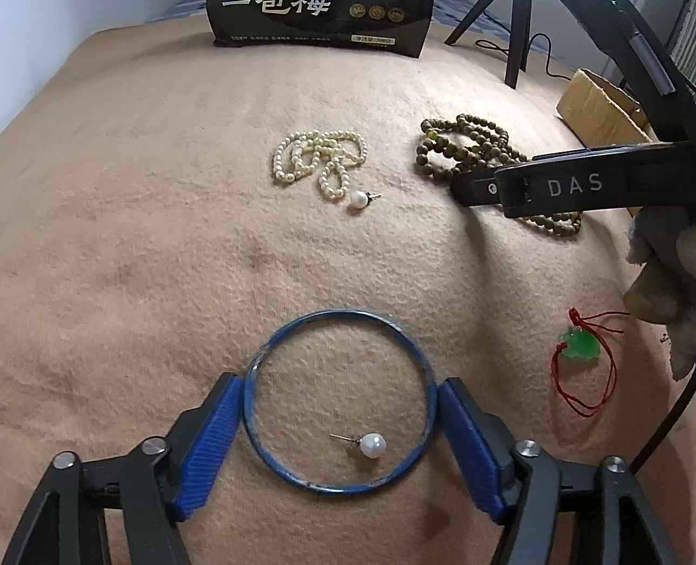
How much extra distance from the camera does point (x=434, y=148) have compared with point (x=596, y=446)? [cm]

by 7.5cm

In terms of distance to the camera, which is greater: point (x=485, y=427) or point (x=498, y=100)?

Farther: point (x=498, y=100)

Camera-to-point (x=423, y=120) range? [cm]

It's about 21.3cm away.

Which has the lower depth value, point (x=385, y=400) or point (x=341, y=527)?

Should be point (x=341, y=527).

